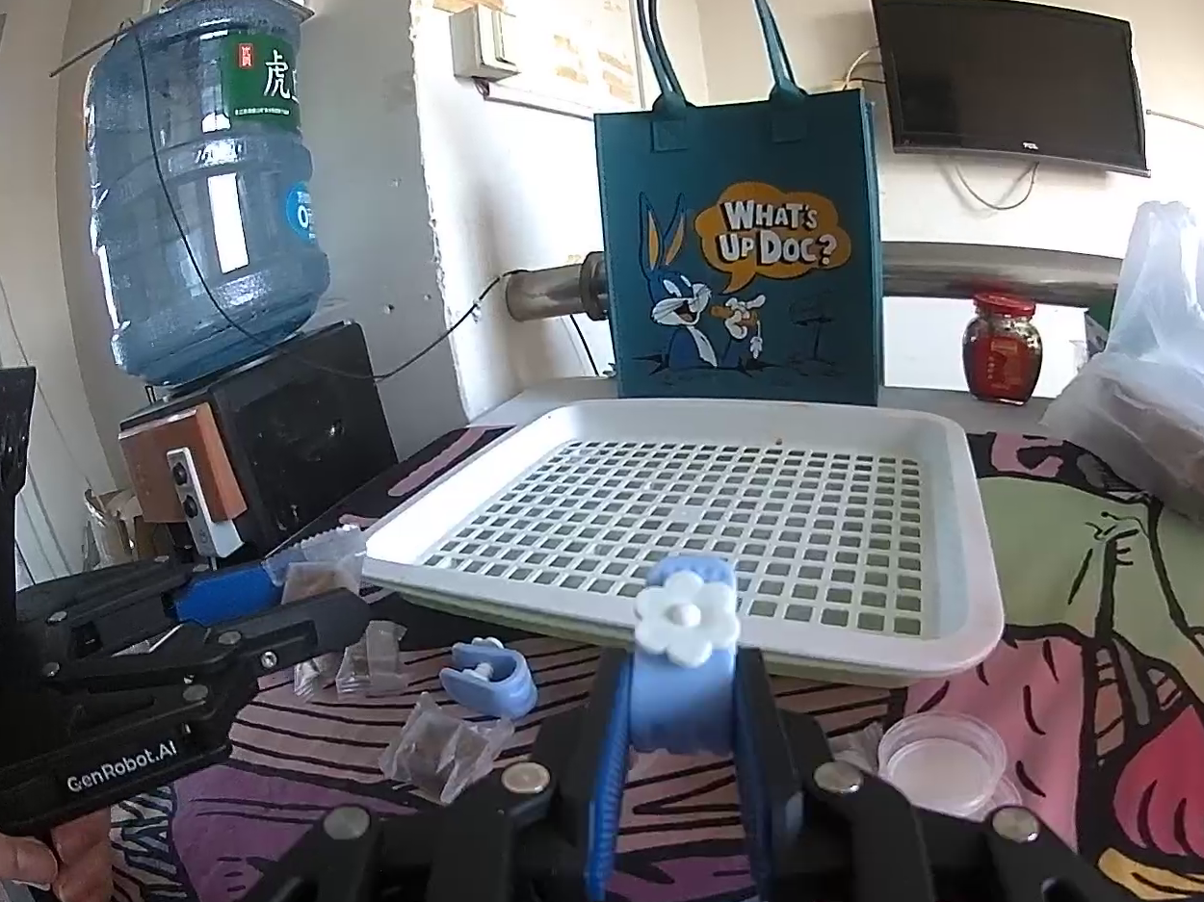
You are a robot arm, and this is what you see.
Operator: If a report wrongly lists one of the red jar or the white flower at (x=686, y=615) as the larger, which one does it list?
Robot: the white flower
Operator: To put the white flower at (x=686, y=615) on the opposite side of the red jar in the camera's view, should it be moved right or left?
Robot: right
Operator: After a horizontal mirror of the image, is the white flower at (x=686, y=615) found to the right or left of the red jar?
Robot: right
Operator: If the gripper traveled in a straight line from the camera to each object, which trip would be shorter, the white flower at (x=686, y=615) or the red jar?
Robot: the white flower
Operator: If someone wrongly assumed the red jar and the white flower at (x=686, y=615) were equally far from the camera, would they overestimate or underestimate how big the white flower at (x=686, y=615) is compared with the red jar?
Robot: overestimate
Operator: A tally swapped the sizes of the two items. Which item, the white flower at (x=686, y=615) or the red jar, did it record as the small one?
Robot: the red jar
